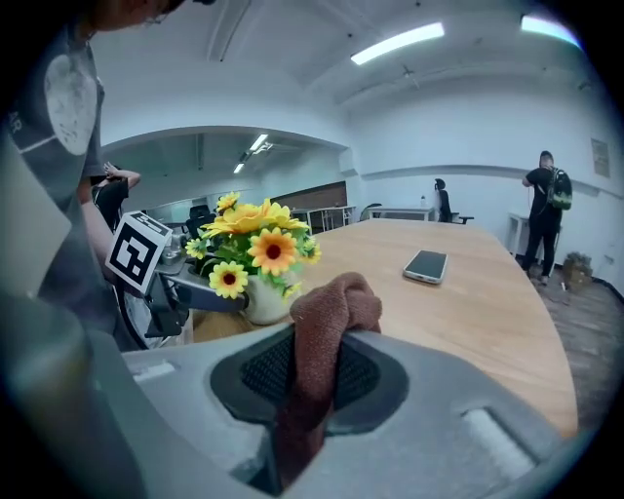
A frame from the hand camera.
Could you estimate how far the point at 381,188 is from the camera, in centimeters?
Around 293.7 cm.
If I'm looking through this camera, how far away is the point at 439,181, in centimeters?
Depth: 169.3 cm.
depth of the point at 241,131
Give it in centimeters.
About 167.1 cm.
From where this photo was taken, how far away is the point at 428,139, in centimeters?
Looks like 183.3 cm.
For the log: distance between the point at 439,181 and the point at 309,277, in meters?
approx 2.561 m
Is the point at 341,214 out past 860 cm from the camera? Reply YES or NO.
NO
